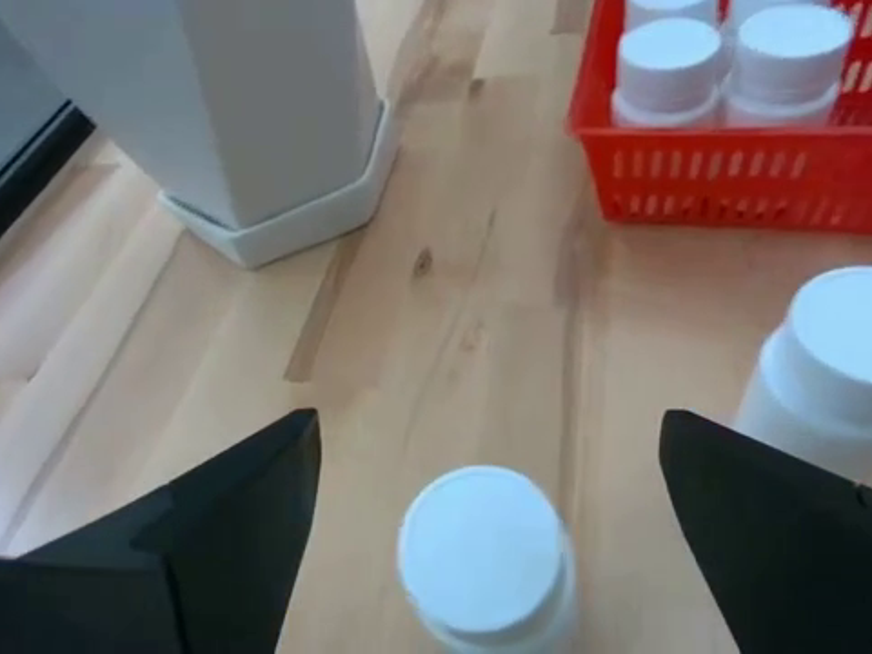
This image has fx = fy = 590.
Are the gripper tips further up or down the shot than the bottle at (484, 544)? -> Up
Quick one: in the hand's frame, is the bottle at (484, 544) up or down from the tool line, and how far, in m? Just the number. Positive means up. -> -0.040
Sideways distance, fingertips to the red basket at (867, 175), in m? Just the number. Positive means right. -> +0.169
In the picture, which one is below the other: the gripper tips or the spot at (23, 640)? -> The spot at (23, 640)
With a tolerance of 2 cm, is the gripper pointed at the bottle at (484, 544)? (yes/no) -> No
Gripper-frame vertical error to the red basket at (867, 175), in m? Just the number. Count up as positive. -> +0.034
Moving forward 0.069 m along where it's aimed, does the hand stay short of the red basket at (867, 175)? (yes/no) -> Yes
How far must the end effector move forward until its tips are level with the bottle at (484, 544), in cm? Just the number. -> 1.9
